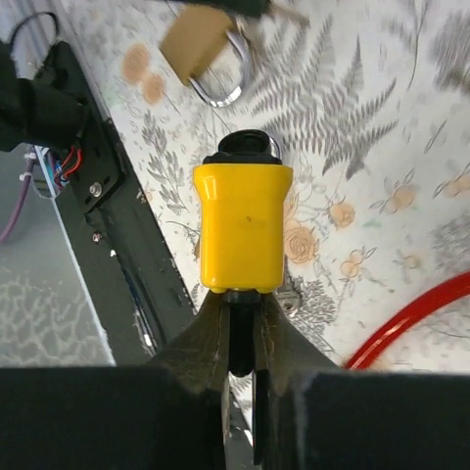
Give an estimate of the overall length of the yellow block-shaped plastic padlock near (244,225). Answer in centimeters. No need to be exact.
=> I'd guess 3 cm.
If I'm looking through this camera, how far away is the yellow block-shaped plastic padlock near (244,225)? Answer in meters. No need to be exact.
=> Roughly 0.11 m from the viewpoint.
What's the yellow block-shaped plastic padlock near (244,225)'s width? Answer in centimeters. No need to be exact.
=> It measures about 2 cm.
